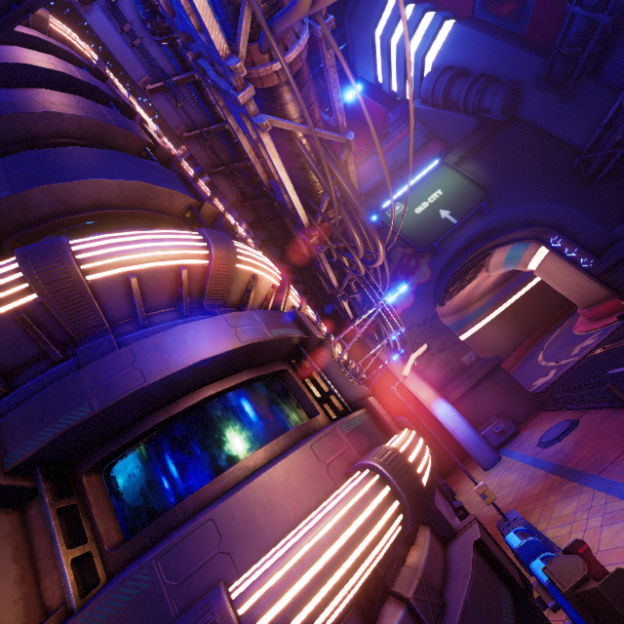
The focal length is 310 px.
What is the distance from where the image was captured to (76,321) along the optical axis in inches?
171

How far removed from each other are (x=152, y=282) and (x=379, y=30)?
143 feet

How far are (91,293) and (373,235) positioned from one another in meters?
6.22

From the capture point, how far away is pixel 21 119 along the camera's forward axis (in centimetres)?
711

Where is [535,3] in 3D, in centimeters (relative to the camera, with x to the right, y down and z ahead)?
(1706, -2352, 2378)

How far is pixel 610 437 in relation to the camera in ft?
36.1

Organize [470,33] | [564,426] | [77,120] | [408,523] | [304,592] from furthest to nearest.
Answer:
1. [470,33]
2. [564,426]
3. [77,120]
4. [408,523]
5. [304,592]

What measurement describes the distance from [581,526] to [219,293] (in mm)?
11003

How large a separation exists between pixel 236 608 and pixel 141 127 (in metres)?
11.8

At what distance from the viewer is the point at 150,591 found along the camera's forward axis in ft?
9.48

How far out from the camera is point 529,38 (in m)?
25.7

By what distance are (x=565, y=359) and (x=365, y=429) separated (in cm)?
3155

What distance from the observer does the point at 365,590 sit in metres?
3.31

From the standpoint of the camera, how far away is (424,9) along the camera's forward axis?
30.5m

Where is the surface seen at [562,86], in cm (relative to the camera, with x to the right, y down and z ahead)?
(1981, -1788, 2472)

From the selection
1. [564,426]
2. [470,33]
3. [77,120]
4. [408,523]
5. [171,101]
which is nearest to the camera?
[408,523]

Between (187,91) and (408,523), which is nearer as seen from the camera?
(408,523)

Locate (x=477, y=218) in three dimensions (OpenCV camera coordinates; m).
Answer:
(13.56, -7.64, 25.61)

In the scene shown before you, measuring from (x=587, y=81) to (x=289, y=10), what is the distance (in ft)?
105

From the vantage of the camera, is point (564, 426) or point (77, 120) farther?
point (564, 426)

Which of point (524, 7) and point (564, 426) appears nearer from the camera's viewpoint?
point (564, 426)

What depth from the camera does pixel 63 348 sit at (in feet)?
14.6

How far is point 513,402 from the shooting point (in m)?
20.6
